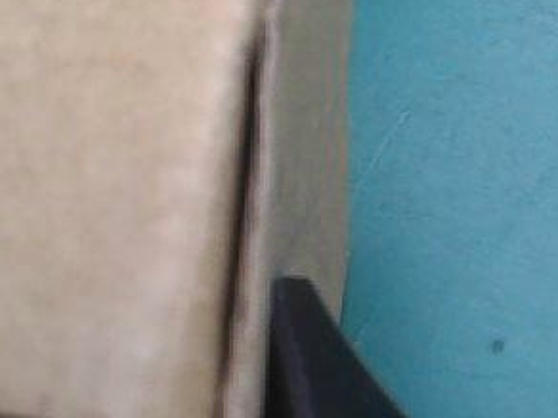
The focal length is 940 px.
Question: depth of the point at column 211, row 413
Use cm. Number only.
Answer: 8.7

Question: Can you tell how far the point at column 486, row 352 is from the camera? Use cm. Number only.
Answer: 24.7

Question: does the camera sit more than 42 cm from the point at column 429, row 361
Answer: No.

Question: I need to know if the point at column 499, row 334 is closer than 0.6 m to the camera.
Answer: Yes.

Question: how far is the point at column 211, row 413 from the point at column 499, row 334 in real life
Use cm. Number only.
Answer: 17.2

